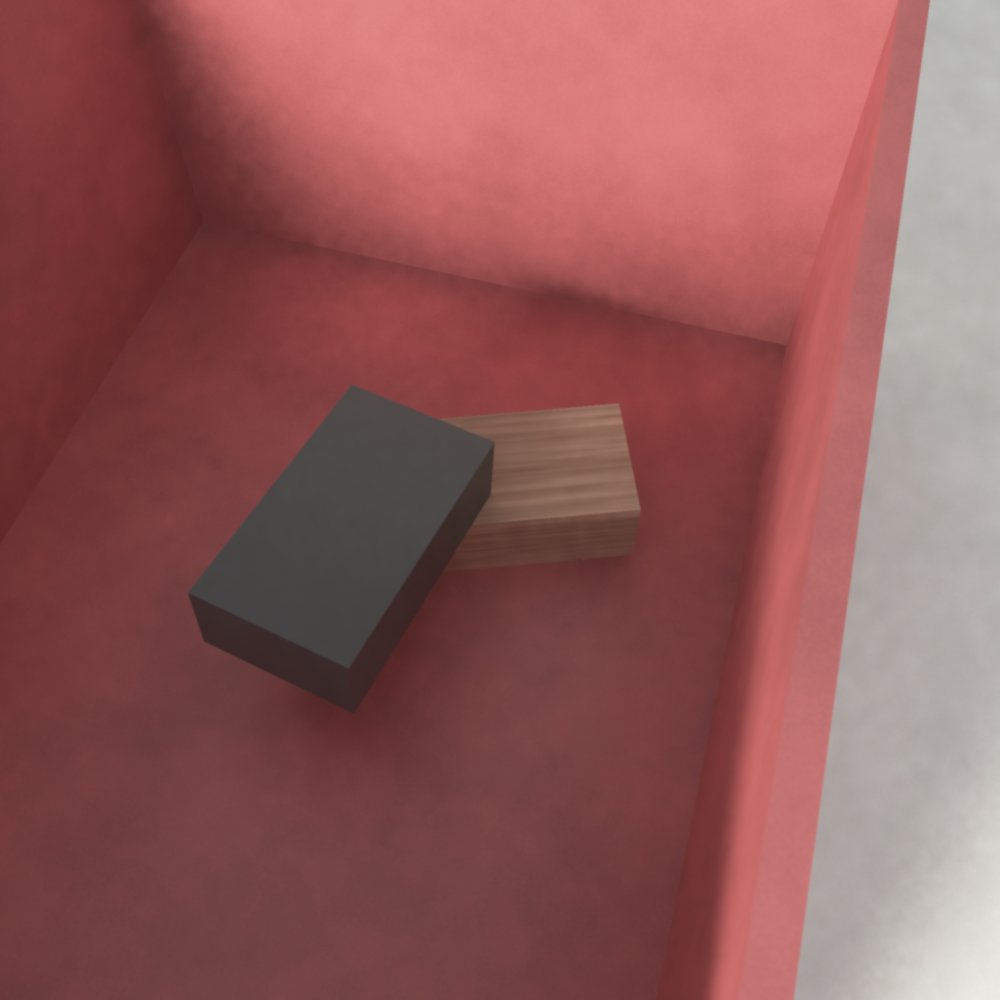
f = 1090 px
the block at x=345, y=546 camera depth (inches): 13.7
sensor-to-surface at x=671, y=832 distance (inches): 14.4
camera depth of the surface at x=266, y=989 (inches): 13.4
lens-to-surface at x=499, y=524 distance (inches): 15.6
est. distance the block at x=345, y=546 to the surface at x=809, y=710 (inches): 6.9
greater camera distance (the surface at x=243, y=88, the surface at x=809, y=710): surface at x=243, y=88
depth reading for the surface at x=156, y=767 (inches): 15.0
